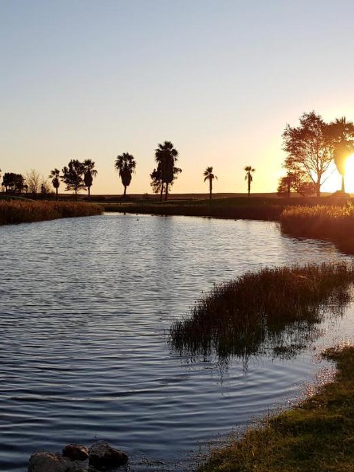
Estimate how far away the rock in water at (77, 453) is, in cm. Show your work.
Endpoints: (62, 451), (89, 453)
Physical span ≈ 32.7 cm
Span in pixels = sqrt((89 - 62)^2 + (453 - 451)^2) = 27 px
Focal length ≈ 600 px
Distance from the camera = focal length * physical span / span in pixels = 600 * 32.7 / 27 = 726.7 cm
